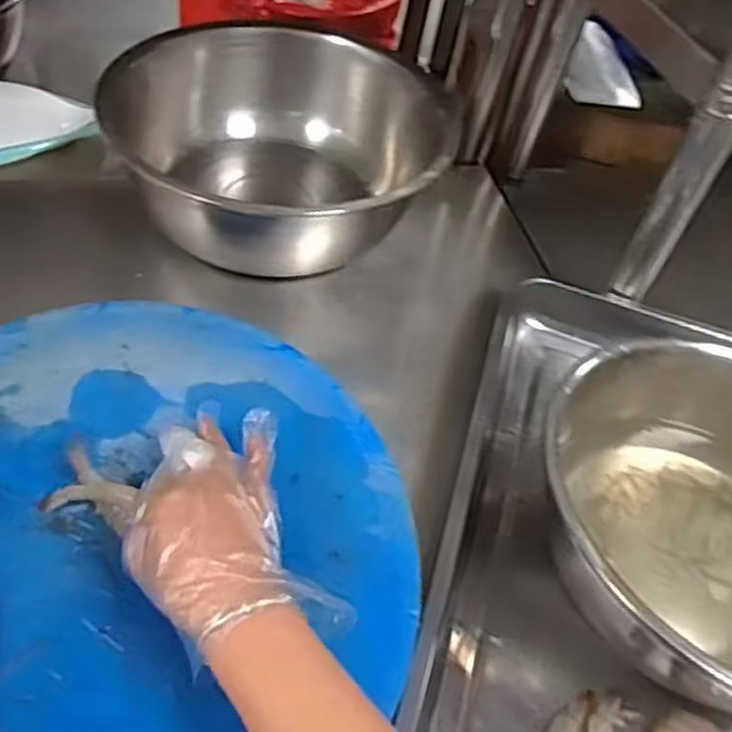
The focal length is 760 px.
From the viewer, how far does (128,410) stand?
587mm

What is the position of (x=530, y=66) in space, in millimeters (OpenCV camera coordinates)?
(192, -367, 907)

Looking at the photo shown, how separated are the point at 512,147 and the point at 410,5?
32.1 centimetres

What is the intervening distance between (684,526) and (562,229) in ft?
1.682

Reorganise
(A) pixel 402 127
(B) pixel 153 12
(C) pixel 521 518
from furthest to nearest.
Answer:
(B) pixel 153 12 → (A) pixel 402 127 → (C) pixel 521 518

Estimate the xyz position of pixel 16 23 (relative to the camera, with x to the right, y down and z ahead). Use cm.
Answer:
(-49.9, -48.9, 95.5)

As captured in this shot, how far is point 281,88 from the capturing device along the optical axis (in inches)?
33.50

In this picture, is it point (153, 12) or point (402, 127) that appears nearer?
point (402, 127)

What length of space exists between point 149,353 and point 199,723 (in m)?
0.280

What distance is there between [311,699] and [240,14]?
0.885 meters

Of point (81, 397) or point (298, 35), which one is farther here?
point (298, 35)

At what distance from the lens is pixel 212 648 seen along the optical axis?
411 mm

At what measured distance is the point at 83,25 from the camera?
1144 millimetres

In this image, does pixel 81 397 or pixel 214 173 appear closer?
pixel 81 397

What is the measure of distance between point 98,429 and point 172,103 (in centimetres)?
39.5

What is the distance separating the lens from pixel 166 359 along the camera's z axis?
24.56 inches

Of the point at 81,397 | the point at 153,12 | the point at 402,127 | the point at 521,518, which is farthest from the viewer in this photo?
the point at 153,12

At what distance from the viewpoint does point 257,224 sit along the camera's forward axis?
776 mm

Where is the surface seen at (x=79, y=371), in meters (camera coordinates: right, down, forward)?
(-0.238, 0.002, 0.600)

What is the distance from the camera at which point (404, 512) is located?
0.583 meters

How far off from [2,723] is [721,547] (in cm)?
53.6

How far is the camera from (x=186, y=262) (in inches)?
33.80

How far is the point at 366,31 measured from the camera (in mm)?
1115
